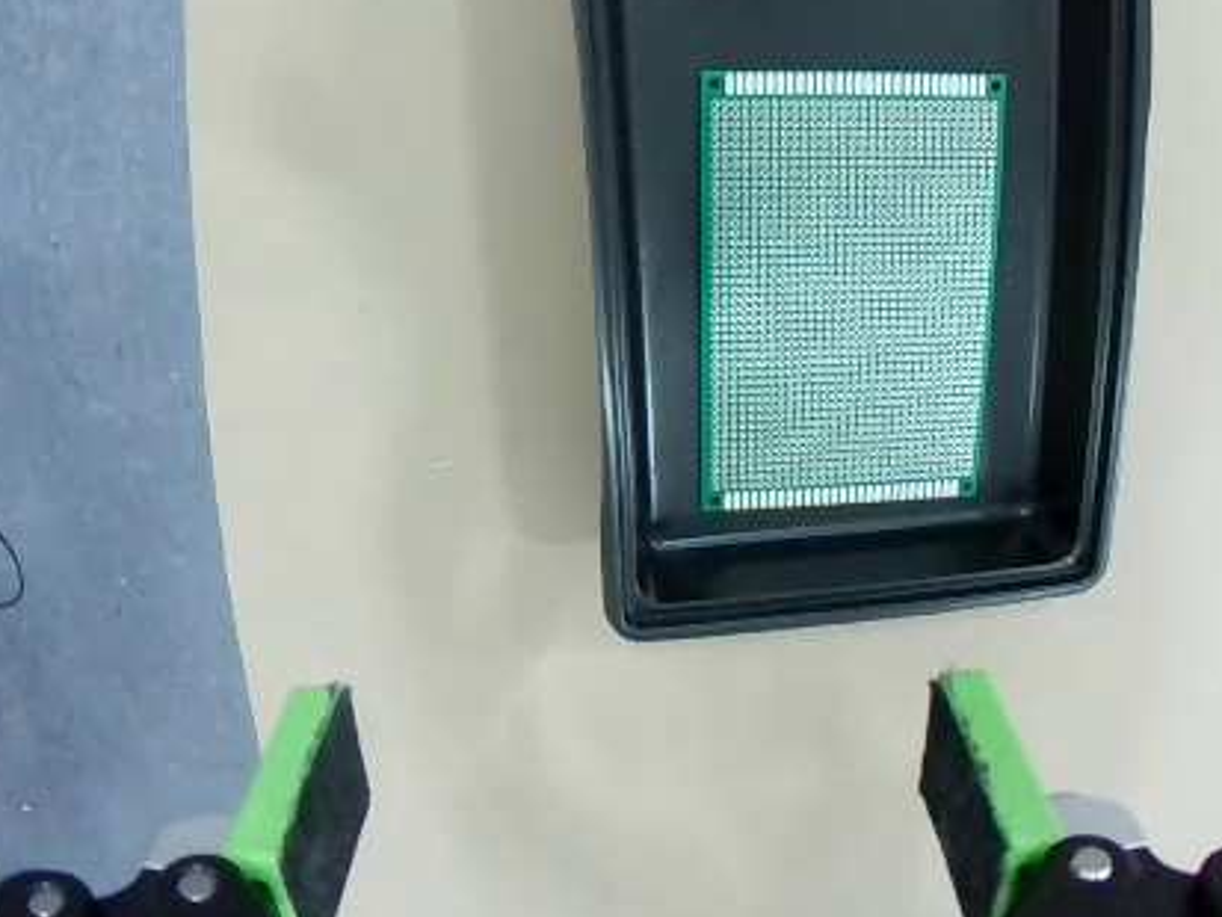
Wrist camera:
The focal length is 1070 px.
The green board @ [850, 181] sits 264 millimetres from the camera.
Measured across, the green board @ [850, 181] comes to 79 millimetres.
